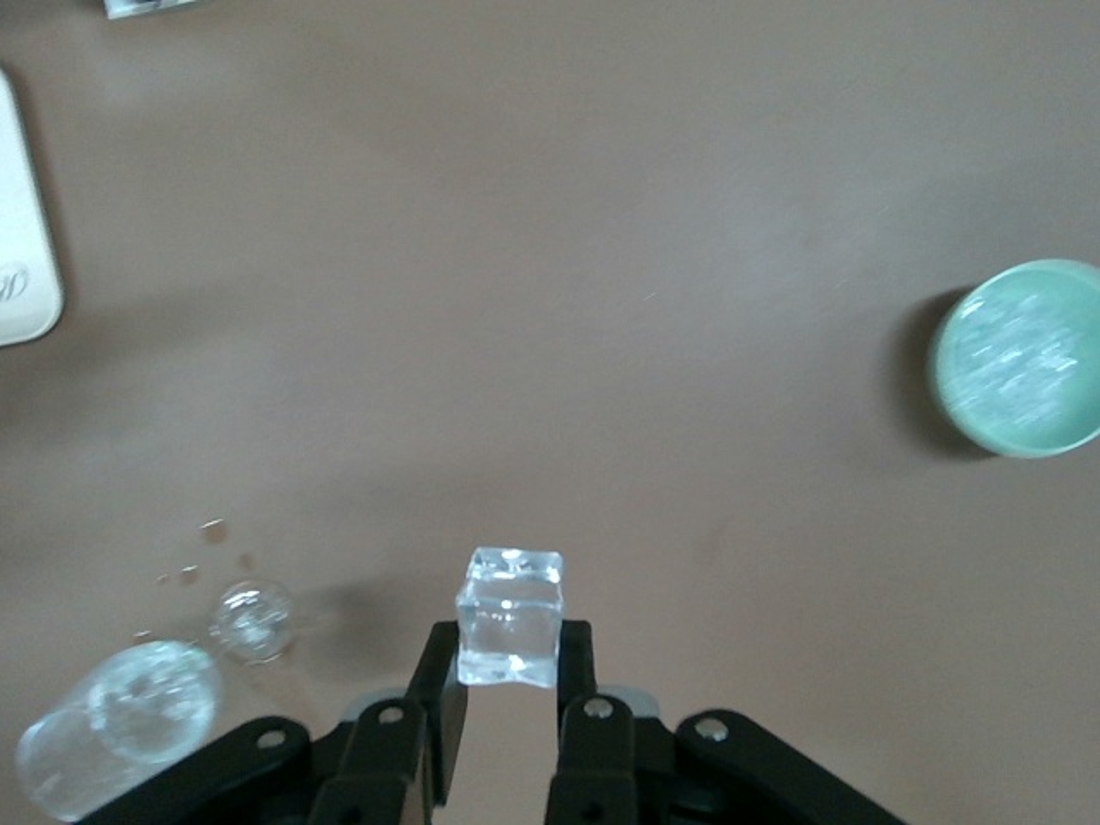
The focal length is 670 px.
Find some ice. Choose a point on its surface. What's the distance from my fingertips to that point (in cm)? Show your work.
Where the fingertips would meet: at (510, 657), depth ≈ 16.4 cm
Ice: at (509, 602), depth ≈ 15.4 cm
Ahead = object depth - fingertip depth = 15.4 - 16.4 = -1.0 cm
Right of the fingertips ≈ 0.1 cm
Down from the fingertips ≈ -1.6 cm
Straight-line distance = √(ahead² + right² + down²) = √((-1.0)² + 0.1² + (-1.6)²) = 1.9 cm
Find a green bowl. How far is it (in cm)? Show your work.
Position in the image: (1014, 368)
Edge pixels: (1014, 267), (1014, 456)
Size in pixels = 456 - 267 = 189 px
Actual size ≈ 13.5 cm
Depth = focal length · actual size / size in pixels = 670 · 13.5 / 189 = 47.9 cm
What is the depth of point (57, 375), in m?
0.536
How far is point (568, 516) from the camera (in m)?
0.533
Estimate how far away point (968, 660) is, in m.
0.532
